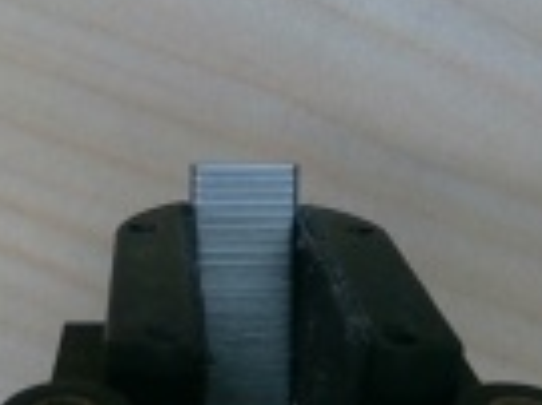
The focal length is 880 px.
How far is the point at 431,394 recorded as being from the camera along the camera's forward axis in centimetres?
7.6

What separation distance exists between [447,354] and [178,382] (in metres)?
0.023

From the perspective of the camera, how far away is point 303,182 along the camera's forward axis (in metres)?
0.150

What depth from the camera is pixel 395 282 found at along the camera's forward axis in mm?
86

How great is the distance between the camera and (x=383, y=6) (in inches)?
5.97

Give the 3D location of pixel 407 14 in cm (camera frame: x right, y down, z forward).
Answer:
(2.3, -3.2, 15.2)

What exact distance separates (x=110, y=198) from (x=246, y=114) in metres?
0.027

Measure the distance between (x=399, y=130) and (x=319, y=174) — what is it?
1.5cm

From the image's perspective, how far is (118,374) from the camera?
0.074 meters

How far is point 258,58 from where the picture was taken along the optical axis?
0.490 feet

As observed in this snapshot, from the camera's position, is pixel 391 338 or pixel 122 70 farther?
pixel 122 70

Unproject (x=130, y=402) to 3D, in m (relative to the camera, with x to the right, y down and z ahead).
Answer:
(-0.012, 0.017, 0.074)

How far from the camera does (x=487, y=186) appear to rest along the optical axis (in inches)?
6.01

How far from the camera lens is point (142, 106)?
14.7 cm

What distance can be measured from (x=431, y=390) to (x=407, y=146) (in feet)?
0.264

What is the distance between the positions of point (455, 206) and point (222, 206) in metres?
0.060

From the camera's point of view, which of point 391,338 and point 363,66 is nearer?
point 391,338

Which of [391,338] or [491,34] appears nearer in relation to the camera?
[391,338]

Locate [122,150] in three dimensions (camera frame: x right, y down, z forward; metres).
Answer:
(-0.025, -0.009, 0.147)

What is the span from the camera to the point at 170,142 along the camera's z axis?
147mm
